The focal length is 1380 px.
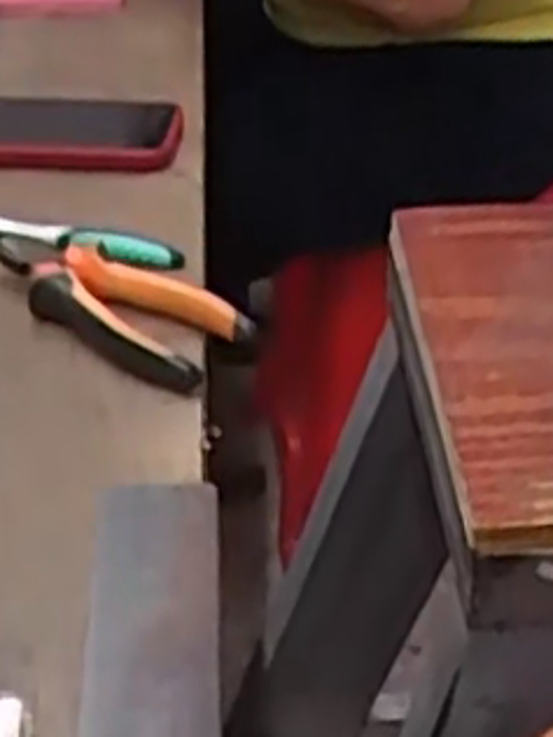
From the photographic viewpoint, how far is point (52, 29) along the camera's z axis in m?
1.05

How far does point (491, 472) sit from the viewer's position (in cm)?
64.9

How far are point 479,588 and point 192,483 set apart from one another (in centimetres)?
15.1

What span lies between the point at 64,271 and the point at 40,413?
3.58 inches

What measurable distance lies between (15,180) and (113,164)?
59mm

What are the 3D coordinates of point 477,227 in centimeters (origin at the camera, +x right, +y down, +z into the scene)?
(12.3, -8.7, 84.8)

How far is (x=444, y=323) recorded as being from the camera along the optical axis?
0.76 meters

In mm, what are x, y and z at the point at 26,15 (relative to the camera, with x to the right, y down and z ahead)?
(-191, -270, 1048)

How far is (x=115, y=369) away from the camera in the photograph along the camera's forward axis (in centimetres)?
65.1

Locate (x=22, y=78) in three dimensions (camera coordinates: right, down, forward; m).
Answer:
(-0.186, -0.213, 1.004)

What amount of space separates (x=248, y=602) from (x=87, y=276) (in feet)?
2.91

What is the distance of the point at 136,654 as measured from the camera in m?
0.50

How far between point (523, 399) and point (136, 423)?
203mm

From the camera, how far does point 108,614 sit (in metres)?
0.52

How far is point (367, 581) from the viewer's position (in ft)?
3.42

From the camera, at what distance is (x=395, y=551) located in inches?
40.90

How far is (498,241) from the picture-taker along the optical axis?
832 millimetres
